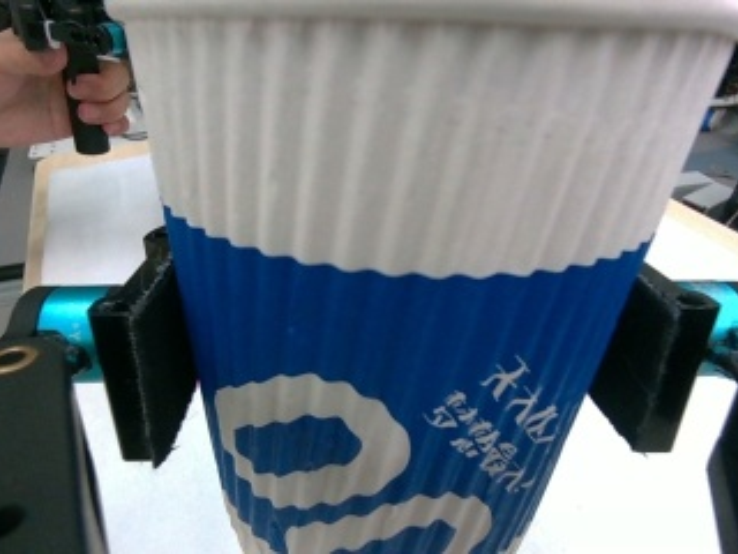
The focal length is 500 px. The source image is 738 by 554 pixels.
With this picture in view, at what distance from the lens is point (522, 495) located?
8.3 centimetres

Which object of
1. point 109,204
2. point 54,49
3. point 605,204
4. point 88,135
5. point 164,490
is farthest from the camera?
point 109,204

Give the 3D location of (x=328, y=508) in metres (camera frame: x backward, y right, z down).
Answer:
(-0.077, -0.006, 0.036)

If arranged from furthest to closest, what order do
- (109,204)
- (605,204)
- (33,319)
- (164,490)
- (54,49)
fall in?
(109,204) > (54,49) > (164,490) > (33,319) > (605,204)

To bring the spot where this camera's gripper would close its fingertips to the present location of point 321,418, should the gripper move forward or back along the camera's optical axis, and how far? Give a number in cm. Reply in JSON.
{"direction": "back", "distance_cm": 4.4}

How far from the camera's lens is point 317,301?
61mm

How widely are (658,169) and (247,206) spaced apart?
4.8cm

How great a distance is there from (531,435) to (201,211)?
56 millimetres

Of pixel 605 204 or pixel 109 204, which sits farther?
pixel 109 204

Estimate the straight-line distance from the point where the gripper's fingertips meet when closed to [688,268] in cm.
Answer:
37.3

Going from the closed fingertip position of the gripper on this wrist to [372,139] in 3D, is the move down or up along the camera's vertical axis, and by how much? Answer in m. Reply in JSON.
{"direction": "up", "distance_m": 0.020}

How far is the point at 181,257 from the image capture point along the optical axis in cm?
7.1

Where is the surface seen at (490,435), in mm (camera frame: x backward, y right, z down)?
(-71, 17, 22)

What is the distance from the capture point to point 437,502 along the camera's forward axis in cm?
7.6

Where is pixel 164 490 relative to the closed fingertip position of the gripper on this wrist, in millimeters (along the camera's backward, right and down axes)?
(-114, -97, 93)

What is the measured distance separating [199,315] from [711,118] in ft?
10.181

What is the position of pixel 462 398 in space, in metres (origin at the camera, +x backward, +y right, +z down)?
(-0.067, 0.012, 0.016)

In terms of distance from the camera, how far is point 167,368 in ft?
0.272

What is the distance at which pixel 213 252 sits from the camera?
64 millimetres

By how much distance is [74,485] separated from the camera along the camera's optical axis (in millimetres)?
47

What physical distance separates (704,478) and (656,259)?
20.0 cm

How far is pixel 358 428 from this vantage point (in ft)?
0.226

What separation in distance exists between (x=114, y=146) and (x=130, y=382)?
21.29 inches

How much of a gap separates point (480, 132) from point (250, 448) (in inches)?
2.27

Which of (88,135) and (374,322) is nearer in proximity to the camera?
(374,322)

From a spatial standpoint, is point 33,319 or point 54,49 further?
point 54,49

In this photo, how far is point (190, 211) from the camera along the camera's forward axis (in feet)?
0.209
